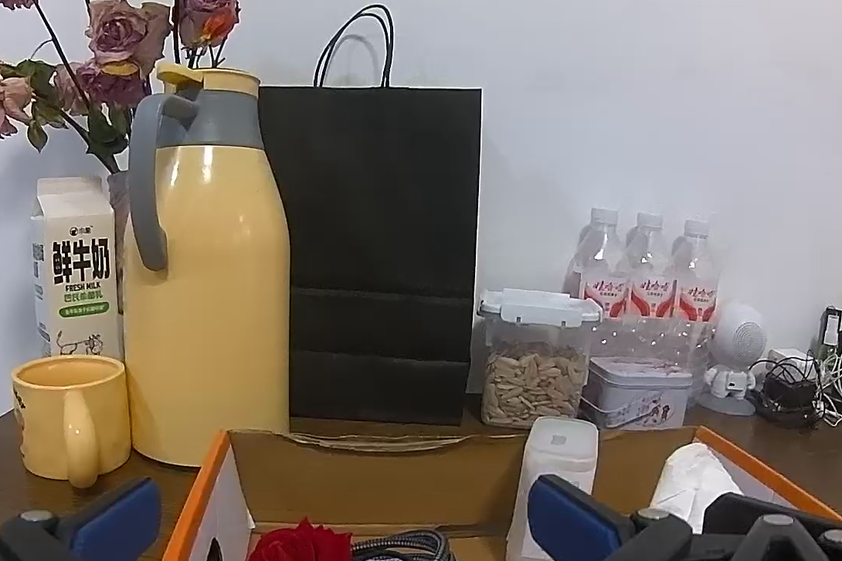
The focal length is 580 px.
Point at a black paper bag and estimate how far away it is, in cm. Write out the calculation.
Pixel: (378, 255)
Endpoints: (362, 421), (371, 86)
Span in the image = √((371 - 362)² + (421 - 86)²) = 335 px
True span ≈ 32.6 cm
Distance from the camera = focal length · true span / span in the image = 580 · 32.6 / 335 = 56.4 cm
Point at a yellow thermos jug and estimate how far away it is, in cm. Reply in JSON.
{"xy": [208, 286], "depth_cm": 41.4}
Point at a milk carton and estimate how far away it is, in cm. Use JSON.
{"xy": [76, 270], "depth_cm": 49.7}
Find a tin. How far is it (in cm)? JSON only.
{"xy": [640, 394], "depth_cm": 52.7}
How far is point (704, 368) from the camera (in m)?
0.617
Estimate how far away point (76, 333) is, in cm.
50.6
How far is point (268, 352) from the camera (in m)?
0.459
